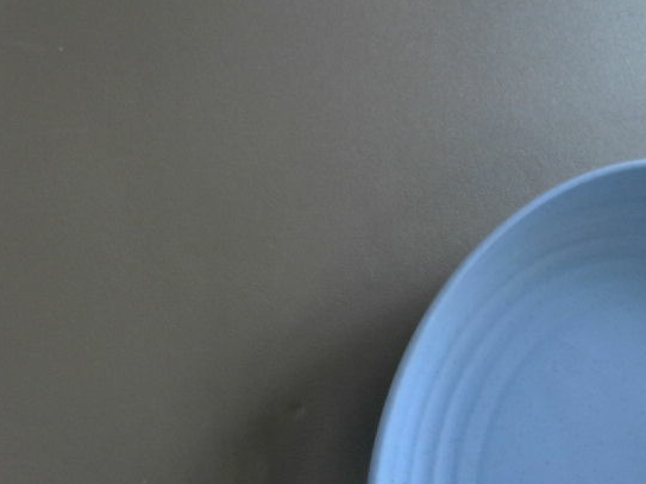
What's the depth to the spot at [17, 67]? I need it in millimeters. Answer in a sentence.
The estimated depth of the spot at [17, 67] from the camera is 168 millimeters.
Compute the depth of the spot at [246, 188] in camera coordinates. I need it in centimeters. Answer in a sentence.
From where the picture was taken, the spot at [246, 188] is about 17.8 centimeters away.
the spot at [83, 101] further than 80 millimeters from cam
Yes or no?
Yes
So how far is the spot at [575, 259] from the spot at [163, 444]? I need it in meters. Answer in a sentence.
The straight-line distance between the spot at [575, 259] and the spot at [163, 444] is 0.149 meters.
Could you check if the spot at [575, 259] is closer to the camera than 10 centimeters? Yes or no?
No
